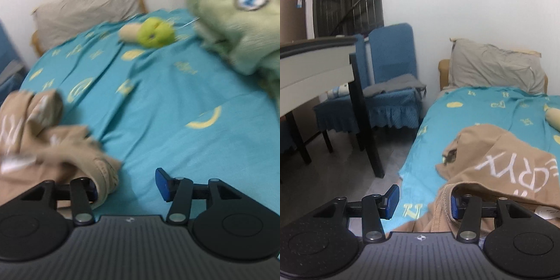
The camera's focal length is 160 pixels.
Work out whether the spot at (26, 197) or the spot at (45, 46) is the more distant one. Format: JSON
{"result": "spot at (45, 46)"}
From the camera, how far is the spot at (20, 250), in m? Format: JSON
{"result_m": 0.031}
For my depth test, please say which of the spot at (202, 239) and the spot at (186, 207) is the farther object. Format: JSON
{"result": "spot at (186, 207)"}
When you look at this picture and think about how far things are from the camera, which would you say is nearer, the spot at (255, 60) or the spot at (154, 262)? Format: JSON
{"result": "spot at (154, 262)"}
